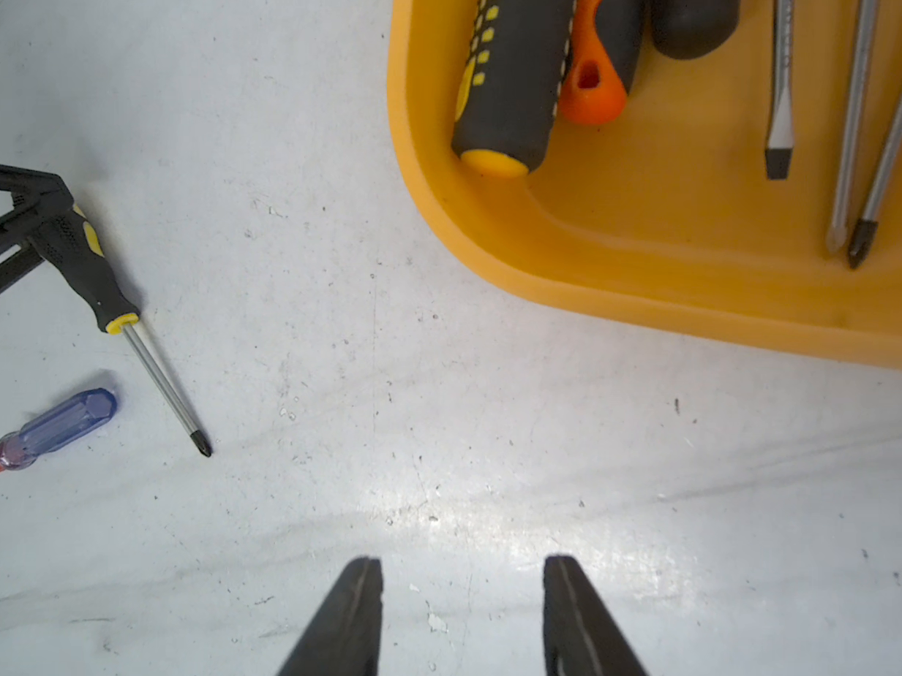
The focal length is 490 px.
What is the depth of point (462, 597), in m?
0.197
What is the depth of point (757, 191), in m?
0.149
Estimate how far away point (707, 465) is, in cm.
16.2
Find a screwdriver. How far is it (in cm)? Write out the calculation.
Pixel: (512, 80)
Edge pixels: (476, 9), (570, 27)
Size in pixels = √((570 − 476)² + (27 − 9)²) = 96 px
Physical size ≈ 2.6 cm
Distance from the camera = focal length × physical size ÷ size in pixels = 490 × 2.6 ÷ 96 = 13.3 cm
